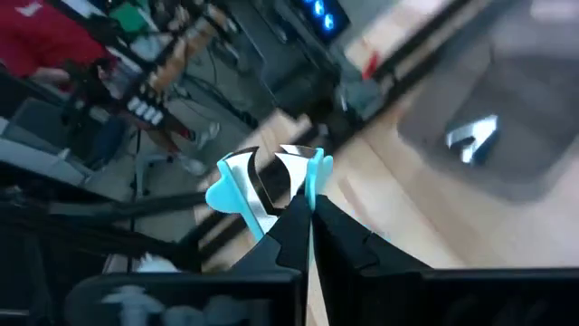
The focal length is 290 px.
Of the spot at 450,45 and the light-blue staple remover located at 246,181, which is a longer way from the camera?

the spot at 450,45

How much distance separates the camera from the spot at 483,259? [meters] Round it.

roughly 0.29 meters

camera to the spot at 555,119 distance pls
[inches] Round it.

roughly 12 inches

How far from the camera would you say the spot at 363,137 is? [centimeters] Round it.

roughly 45 centimeters

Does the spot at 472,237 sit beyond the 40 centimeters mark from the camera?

no

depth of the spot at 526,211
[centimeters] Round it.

roughly 28 centimeters

